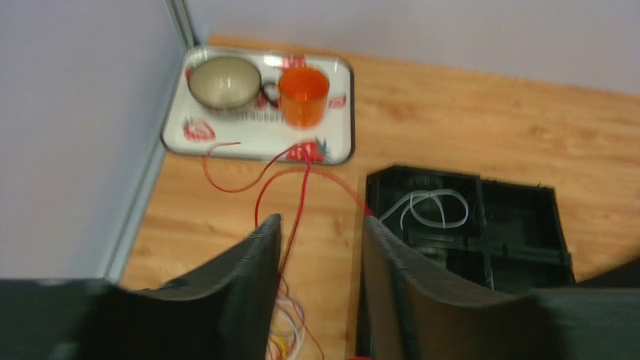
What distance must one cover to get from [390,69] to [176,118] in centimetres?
46.3

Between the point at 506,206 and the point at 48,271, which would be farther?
the point at 506,206

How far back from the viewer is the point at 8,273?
1.193ft

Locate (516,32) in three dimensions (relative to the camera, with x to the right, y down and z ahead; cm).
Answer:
(39.0, -30.6, 65.3)

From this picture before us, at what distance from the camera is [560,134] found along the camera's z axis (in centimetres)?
69.3

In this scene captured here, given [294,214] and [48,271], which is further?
[294,214]

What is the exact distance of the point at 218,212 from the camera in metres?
0.545

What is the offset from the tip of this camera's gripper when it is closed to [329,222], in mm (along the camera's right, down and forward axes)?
(10, 48, 407)

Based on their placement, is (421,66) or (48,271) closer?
(48,271)

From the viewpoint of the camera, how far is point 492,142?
666 millimetres

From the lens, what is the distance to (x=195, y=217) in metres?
0.538

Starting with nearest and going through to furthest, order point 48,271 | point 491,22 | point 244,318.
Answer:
1. point 244,318
2. point 48,271
3. point 491,22

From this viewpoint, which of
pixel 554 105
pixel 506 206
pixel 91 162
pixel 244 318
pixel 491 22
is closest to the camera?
pixel 244 318

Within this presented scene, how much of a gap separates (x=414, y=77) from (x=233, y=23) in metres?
0.414

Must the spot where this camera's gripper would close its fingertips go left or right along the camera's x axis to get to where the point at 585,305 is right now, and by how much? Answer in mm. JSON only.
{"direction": "right", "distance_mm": 27}

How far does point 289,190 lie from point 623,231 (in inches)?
24.66

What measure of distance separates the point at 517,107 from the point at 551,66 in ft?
0.405

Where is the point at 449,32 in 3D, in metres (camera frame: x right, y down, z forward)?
(0.259, -0.312, 0.667)

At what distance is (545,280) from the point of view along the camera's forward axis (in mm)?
540

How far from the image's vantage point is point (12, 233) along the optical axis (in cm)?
36.1

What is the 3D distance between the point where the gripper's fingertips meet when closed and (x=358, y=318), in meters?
0.386

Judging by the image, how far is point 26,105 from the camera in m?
0.360

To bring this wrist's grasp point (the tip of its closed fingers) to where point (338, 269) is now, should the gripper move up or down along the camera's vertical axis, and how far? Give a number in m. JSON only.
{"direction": "down", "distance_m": 0.120}

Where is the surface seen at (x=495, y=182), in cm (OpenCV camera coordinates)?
(27.9, -0.1, 52.9)

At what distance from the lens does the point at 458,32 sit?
66.5 centimetres

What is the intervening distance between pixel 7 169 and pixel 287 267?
0.362 meters

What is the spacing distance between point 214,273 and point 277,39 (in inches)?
28.95
